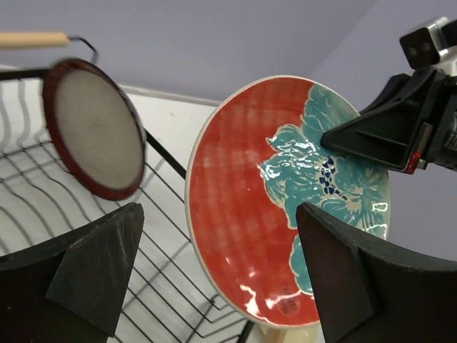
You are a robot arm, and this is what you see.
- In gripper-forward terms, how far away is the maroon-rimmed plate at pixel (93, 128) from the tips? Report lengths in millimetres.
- 219 mm or so.
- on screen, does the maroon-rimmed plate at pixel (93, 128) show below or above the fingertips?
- The maroon-rimmed plate at pixel (93, 128) appears above the fingertips in the picture.
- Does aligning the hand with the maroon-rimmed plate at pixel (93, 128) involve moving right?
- No
